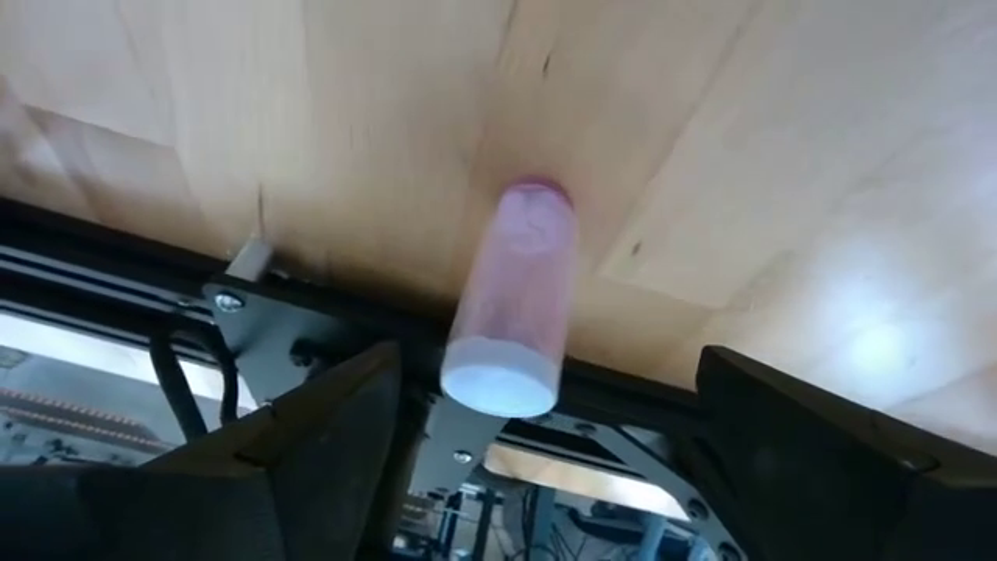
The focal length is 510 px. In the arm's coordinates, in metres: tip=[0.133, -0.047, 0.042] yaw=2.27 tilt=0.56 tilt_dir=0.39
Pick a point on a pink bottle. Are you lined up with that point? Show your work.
Pink bottle: at (511, 299)
Going straight down, the gripper lands at: (554, 335)
Error right in the image: about -0.012 m
Error up in the image: about 0.002 m
Image right, in the arm's axes = (cos(yaw), sin(yaw)) = (cos(2.27), sin(2.27)) = (-0.644, 0.765)
Image up, in the arm's axes = (-sin(yaw), cos(yaw)) = (-0.765, -0.644)
Move = error right * image right + error up * image up = -0.012 * (-0.644, 0.765) + 0.002 * (-0.765, -0.644) = (0.006, -0.010) m
Goal = tip + move = (0.133, -0.047) + (0.006, -0.010) = (0.139, -0.057) m
Distance to move = sqrt(0.006^2 + (-0.010)^2) = 0.012 m
Lined up (within 0.02 m)? 0.012 < 0.02, so yes
